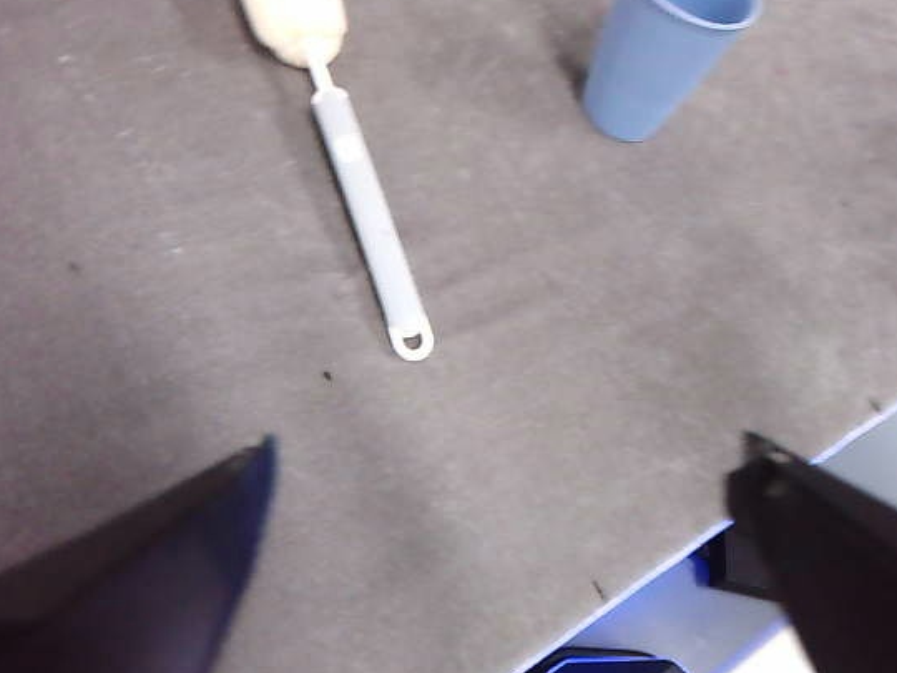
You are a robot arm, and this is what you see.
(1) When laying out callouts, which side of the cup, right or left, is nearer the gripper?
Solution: left
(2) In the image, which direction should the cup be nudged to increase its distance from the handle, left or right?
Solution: right
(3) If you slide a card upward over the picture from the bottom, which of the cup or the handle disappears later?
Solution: the cup
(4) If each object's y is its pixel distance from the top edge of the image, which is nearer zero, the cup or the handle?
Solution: the cup
